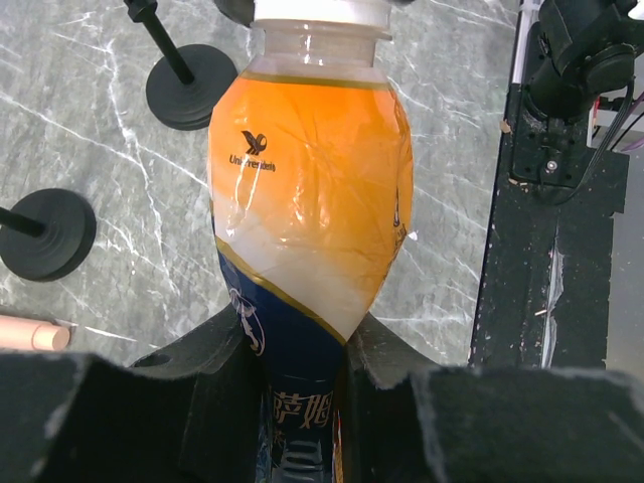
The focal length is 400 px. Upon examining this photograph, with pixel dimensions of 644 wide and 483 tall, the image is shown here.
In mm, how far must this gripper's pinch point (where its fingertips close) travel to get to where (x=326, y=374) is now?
60

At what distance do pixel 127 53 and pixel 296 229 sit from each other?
559 millimetres

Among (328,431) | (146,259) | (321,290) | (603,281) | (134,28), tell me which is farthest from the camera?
(134,28)

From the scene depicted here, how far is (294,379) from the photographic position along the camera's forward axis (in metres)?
0.09

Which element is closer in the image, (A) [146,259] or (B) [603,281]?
(B) [603,281]

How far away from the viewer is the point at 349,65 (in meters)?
0.08

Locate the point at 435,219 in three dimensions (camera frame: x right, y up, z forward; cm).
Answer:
(12.0, 2.5, 41.1)

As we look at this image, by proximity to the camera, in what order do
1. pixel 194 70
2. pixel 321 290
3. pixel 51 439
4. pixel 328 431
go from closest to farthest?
pixel 51 439 < pixel 321 290 < pixel 328 431 < pixel 194 70

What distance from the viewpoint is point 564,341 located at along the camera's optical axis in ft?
1.20

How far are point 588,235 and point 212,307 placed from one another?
386 millimetres

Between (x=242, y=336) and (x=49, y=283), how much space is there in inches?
17.63

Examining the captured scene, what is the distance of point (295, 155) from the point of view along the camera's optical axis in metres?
0.08

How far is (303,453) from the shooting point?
107 mm

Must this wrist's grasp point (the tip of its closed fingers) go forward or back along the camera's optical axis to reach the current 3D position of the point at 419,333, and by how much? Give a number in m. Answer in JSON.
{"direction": "forward", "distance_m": 0.234}

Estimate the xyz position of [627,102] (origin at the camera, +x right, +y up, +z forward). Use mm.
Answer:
(329, 152, 418)

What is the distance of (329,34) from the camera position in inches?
3.08

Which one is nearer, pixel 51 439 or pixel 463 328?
pixel 51 439

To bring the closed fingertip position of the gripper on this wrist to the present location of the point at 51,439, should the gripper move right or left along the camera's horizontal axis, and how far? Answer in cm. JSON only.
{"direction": "left", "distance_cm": 1.9}

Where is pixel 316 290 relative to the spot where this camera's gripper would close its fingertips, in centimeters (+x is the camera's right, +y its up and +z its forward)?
(0.5, 0.8, -6.9)

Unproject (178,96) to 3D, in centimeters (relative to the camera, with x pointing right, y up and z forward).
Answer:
(-16.9, 17.6, 46.6)

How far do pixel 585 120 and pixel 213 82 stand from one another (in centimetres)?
41.6

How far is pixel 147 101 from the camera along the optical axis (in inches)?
18.67

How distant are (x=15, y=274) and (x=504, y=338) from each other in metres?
0.53

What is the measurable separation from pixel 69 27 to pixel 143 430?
0.67 m

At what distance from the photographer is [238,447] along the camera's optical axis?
0.09 m

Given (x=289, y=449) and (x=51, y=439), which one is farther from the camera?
(x=289, y=449)

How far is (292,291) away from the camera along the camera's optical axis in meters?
0.08
